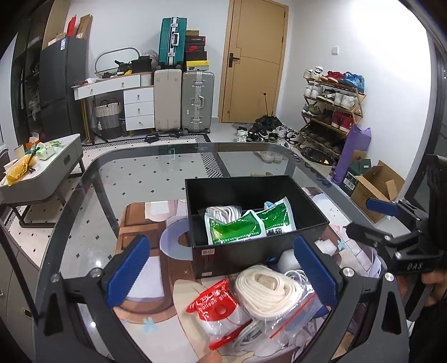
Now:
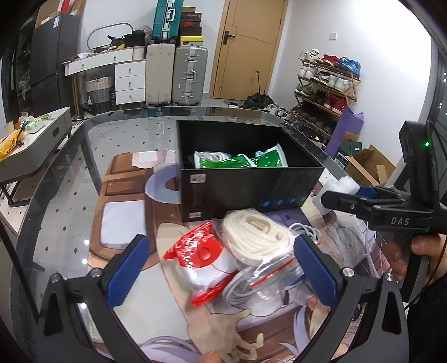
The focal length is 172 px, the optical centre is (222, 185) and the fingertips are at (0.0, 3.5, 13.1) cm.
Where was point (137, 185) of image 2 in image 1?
[151, 240]
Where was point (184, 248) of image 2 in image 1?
[204, 305]
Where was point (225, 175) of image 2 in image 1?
[233, 246]
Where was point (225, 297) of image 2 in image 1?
[234, 344]
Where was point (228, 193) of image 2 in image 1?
[237, 256]
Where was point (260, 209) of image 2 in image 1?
[267, 263]
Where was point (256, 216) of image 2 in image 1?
[264, 274]
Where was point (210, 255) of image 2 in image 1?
[225, 310]
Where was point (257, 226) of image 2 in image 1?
[266, 282]
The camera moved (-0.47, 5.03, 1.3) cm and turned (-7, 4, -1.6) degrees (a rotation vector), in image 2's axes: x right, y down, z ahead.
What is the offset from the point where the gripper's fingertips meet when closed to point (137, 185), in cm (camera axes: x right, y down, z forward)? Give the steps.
Match in image 1: (151, 240)
Lens distortion: too large to triangulate
Estimated depth ≈ 21.8 cm
Right of the camera ≈ -11.8 cm
Down from the camera ≈ 0.0 cm
Offset = (right, down, depth) − fingertips = (-11.8, 0.0, 21.8) − (0.0, 3.5, 13.1) = (-11.8, -3.5, 8.7) cm
Between the fingers? no
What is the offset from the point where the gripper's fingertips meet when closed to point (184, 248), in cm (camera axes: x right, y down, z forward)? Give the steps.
Match in image 1: (204, 305)
Lens distortion: too large to triangulate
Estimated depth ≈ 14.1 cm
Right of the camera ≈ -3.3 cm
Down from the camera ≈ 5.5 cm
Offset = (right, down, depth) − fingertips = (-3.3, 5.5, 14.1) − (0.0, 3.5, 13.1) = (-3.3, 2.0, 1.0) cm
Between the fingers? no
